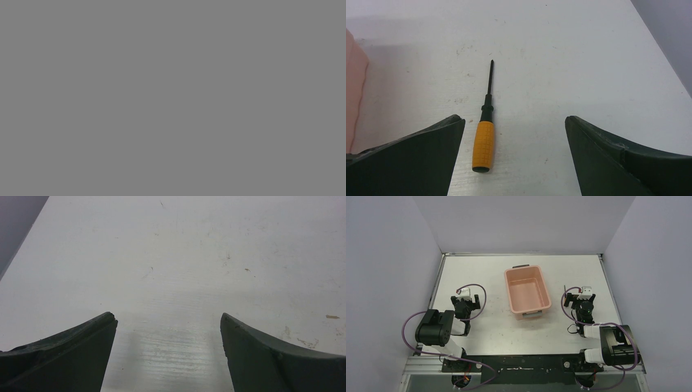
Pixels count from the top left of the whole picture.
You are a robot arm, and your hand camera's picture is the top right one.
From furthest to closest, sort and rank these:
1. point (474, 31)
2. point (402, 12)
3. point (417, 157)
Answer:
point (402, 12), point (474, 31), point (417, 157)

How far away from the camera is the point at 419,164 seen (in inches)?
3.34

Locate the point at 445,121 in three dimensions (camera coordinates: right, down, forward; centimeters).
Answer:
(-5.2, 1.7, 12.5)

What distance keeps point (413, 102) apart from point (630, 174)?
25.4 centimetres

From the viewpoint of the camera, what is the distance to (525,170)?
199mm

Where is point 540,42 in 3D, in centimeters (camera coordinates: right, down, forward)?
(3.8, -9.1, 29.6)

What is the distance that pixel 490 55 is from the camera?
28.1 cm

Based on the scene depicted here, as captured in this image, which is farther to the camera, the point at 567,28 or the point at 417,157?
the point at 567,28

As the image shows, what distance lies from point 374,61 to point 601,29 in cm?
38.1

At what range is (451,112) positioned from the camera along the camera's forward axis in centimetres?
23.2

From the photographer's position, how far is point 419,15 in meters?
0.326

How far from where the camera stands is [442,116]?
0.230 meters

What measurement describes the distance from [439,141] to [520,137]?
0.125 meters

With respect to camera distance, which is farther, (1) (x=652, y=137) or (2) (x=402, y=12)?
(2) (x=402, y=12)

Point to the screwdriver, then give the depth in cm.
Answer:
(483, 143), 19.2 cm

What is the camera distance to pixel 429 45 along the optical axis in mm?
290

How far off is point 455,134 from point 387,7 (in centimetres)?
34.8

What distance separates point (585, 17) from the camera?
330 millimetres
